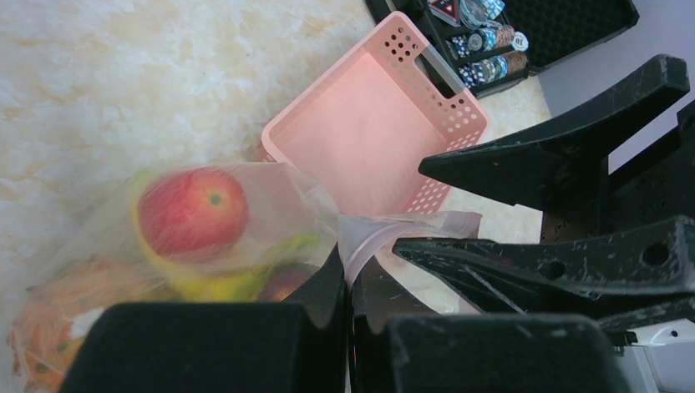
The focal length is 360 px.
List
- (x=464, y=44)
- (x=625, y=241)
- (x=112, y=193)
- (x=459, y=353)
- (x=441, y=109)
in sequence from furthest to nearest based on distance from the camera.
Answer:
(x=464, y=44), (x=441, y=109), (x=112, y=193), (x=625, y=241), (x=459, y=353)

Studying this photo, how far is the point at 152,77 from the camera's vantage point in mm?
388

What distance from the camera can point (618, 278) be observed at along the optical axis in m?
0.110

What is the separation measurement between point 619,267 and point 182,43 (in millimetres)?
453

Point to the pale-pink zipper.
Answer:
(410, 224)

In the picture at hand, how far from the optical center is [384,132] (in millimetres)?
529

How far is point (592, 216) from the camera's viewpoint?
0.533 ft

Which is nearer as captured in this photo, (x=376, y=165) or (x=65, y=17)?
(x=65, y=17)

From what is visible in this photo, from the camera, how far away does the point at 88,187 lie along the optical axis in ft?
1.105

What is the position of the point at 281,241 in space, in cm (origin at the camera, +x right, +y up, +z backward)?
(-5.0, -3.4, -27.5)

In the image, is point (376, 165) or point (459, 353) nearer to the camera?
point (459, 353)

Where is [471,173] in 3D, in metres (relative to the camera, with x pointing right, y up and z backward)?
(0.070, 0.013, -0.203)

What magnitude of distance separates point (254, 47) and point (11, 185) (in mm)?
288

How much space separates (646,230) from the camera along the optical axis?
0.109 m

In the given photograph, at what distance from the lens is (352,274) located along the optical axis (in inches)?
4.08

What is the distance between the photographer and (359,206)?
47.8cm

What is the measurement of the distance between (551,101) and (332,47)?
0.538 m

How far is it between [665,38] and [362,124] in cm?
59.7
